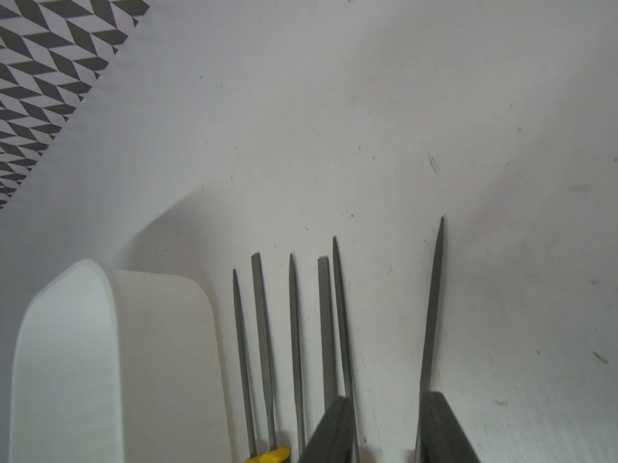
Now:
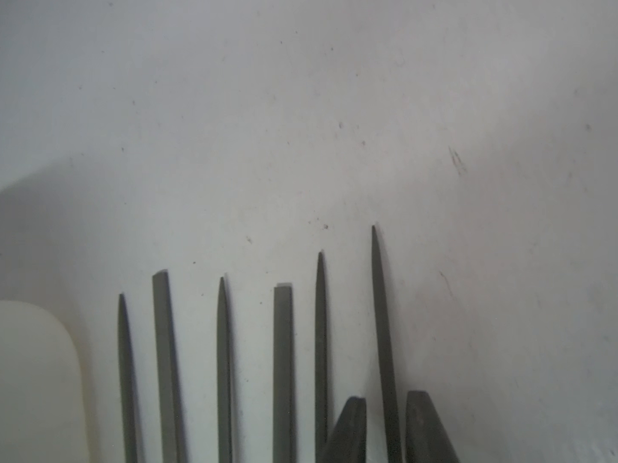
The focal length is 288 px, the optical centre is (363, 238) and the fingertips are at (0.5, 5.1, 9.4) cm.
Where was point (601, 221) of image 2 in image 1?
[529, 194]
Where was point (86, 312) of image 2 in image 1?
[215, 282]
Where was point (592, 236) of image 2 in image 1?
[524, 205]
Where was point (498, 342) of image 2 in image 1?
[461, 283]
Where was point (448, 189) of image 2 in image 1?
[428, 182]
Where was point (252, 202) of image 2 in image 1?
[307, 203]
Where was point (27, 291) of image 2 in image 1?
[182, 271]
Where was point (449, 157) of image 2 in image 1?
[428, 161]
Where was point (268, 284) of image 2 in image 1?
[316, 256]
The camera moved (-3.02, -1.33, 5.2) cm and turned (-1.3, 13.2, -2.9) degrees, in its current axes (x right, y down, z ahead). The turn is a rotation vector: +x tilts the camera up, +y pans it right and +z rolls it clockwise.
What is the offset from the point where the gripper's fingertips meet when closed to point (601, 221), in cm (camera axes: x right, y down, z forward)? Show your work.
Same point in image 1: (529, 194)
Lens distortion: small
Without the rotation = (529, 194) rotated by (1.3, -13.2, 2.9) degrees = (452, 198)
Disparity in x = 452 - 601 = -149 px
Pixels from centre = 452 - 363 = 89 px
Depth = (focal length * move right - pixels from centre * move ahead) / disparity = (288 * (-3.02) - 89 * 5.2) / (-149) = (-869.76 - 462.8) / (-149) = -1332.56 / (-149) = 8.9 cm
Right of the camera = (x - centre x) * depth / focal length = (601 - 363) * 8.9 / 288 = 7.4 cm
Down from the camera = (y - centre y) * depth / focal length = (221 - 238) * 8.9 / 288 = -0.5 cm
Offset = (right, down, depth) - fingertips = (7.4, -0.5, 8.9) - (0.5, 5.1, 9.4) = (6.9, -5.6, -0.5) cm
Between the fingers? no
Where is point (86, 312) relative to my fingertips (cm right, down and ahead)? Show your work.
Same point in image 1: (215, 282)
Lens distortion: small
Without the rotation = (215, 282) rotated by (1.3, -13.2, 2.9) degrees = (116, 271)
Disparity in y = 271 - 312 = -41 px
Pixels from centre = 271 - 238 = 33 px
Depth = (focal length * move down - pixels from centre * move ahead) / disparity = (288 * (-1.33) - 33 * 5.2) / (-41) = (-383.04 - 171.6) / (-41) = -554.64 / (-41) = 13.5 cm
Right of the camera ~ -13.1 cm
Down from the camera ~ 3.2 cm
Offset = (right, down, depth) - fingertips = (-13.1, 3.2, 13.5) - (0.5, 5.1, 9.4) = (-13.6, -1.9, 4.1) cm
Between the fingers? no
